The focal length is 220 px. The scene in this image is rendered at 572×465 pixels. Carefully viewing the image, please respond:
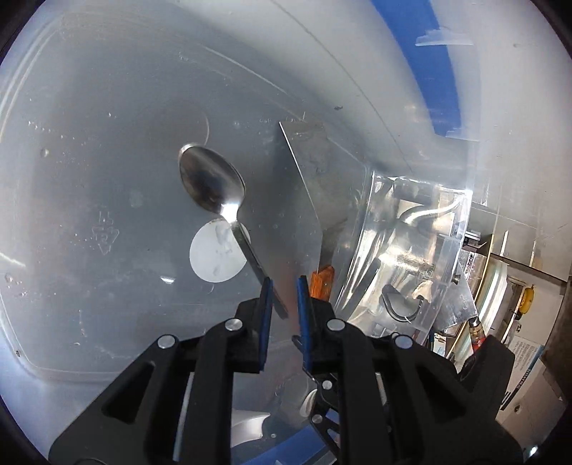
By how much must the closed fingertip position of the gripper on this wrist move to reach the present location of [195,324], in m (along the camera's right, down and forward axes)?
(-0.065, 0.035, 0.015)

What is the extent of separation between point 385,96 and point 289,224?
138 millimetres

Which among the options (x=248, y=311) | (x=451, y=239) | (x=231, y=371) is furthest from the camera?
(x=451, y=239)

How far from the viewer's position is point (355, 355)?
60mm

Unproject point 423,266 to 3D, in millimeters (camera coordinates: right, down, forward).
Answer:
(186, 47, 249)

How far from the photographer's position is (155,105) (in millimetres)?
99

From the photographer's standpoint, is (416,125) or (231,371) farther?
(416,125)

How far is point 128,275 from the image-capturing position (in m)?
0.107

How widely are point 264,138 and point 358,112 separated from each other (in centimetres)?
9.7

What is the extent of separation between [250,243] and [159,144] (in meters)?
0.094

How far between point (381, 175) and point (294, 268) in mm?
193

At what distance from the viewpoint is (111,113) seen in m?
0.081

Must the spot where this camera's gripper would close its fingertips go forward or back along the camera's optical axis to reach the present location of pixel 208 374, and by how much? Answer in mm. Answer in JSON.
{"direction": "back", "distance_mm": 79}

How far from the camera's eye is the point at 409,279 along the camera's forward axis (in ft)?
0.859

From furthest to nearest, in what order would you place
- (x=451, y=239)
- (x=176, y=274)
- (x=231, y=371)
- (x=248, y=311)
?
(x=451, y=239) → (x=176, y=274) → (x=248, y=311) → (x=231, y=371)

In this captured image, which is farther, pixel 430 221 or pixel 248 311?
pixel 430 221

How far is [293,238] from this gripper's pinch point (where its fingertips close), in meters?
0.075

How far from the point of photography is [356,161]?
0.252 metres

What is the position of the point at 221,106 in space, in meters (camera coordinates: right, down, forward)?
(-0.041, -0.082, 0.127)

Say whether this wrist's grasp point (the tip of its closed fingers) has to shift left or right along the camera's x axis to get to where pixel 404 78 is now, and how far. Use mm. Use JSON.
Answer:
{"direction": "right", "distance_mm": 82}

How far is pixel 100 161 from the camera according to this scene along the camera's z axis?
3.32 inches

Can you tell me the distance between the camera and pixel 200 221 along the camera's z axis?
135mm

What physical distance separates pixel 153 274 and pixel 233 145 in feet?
0.323

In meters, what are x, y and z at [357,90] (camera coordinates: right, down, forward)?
(0.060, -0.113, 0.145)

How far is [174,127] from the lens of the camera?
111 millimetres

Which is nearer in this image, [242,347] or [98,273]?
[242,347]
